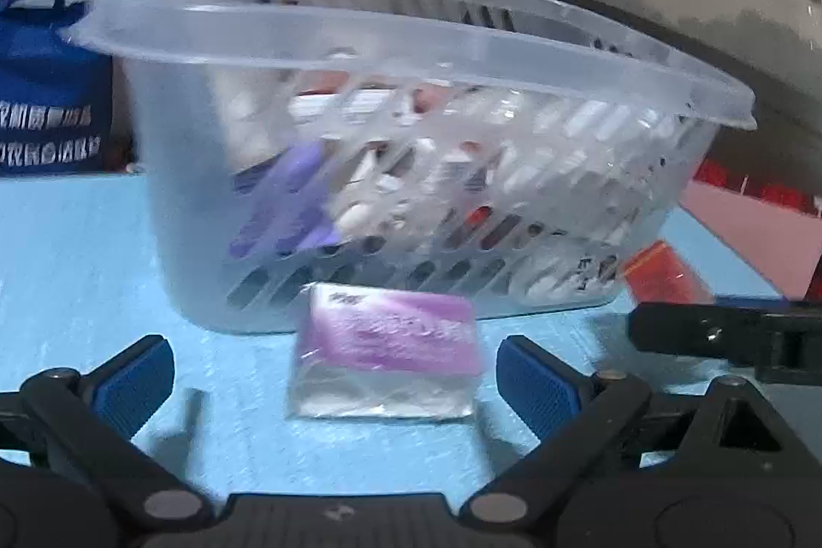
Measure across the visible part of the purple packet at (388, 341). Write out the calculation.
Actual size ~ 4.5 cm
Edges: (382, 418), (393, 292)
Apparent size = sqrt((393 - 382)**2 + (418 - 292)**2) = 126 px
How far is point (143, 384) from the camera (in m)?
0.12
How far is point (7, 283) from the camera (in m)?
0.22
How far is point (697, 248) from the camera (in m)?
0.33
